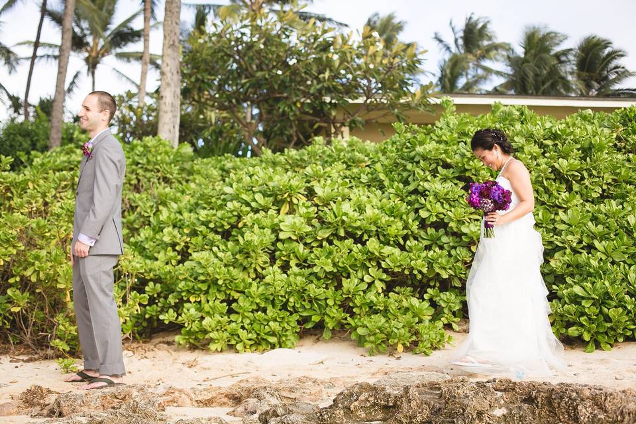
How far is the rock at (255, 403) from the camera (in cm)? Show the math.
Opposite edges: (230, 414), (276, 390)
True size ~ 32.3 cm
Apparent size = sqrt((276 - 230)**2 + (414 - 390)**2) = 52 px
Focal length ~ 590 px
Distance = focal length * true size / apparent size = 590 * 32.3 / 52 = 366.5 cm
